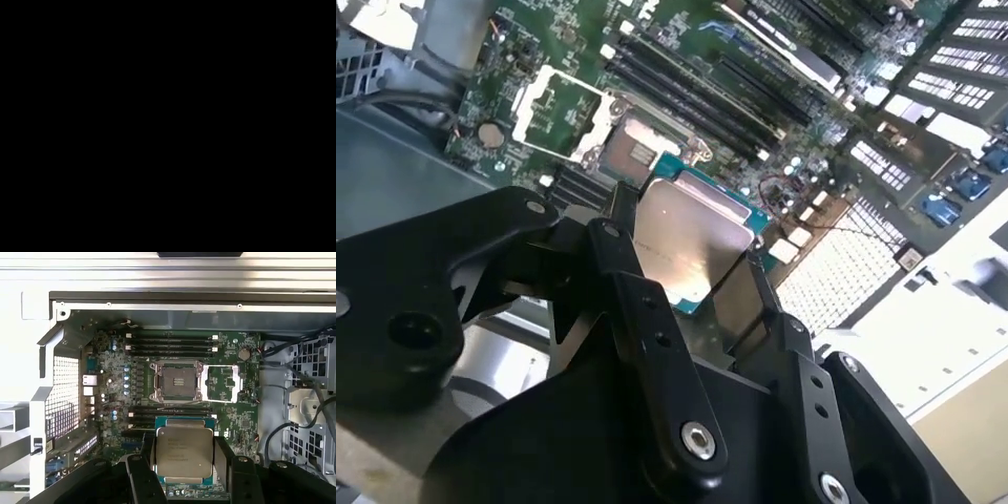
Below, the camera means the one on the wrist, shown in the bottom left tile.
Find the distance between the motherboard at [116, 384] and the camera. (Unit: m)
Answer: Around 0.372 m.
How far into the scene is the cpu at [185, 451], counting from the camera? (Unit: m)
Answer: Around 0.158 m.
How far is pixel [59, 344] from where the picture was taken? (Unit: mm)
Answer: Around 244 mm.
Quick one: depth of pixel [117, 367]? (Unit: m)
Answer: Around 0.372 m.
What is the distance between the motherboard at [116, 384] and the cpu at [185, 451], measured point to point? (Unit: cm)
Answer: Around 24.4 cm.
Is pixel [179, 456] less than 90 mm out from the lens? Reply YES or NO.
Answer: NO.
